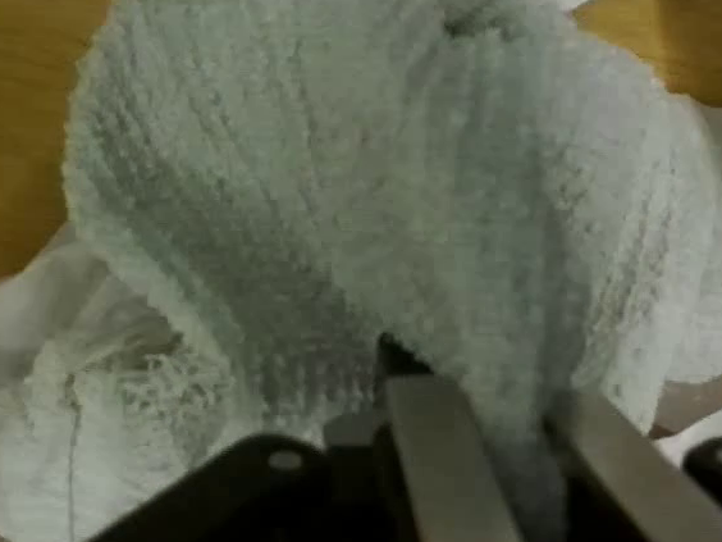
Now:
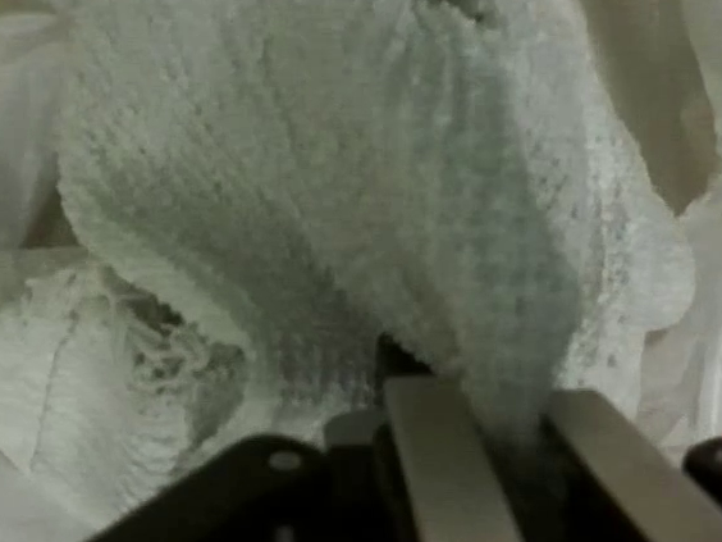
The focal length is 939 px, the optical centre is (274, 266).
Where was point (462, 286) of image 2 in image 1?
moved
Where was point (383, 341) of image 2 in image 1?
moved
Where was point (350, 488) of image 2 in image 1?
on the gripper
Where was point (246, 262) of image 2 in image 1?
moved
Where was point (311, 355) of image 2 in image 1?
moved
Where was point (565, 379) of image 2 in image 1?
moved
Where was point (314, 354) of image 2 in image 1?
moved
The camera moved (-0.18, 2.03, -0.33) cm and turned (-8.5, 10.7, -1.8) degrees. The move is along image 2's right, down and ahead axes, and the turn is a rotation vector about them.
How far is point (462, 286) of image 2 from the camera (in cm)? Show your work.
Same point in image 1: it moved, so can't triangulate
Depth ~ 13.2 cm
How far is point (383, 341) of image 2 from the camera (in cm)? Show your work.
Same point in image 1: it moved, so can't triangulate
Depth ~ 14.6 cm
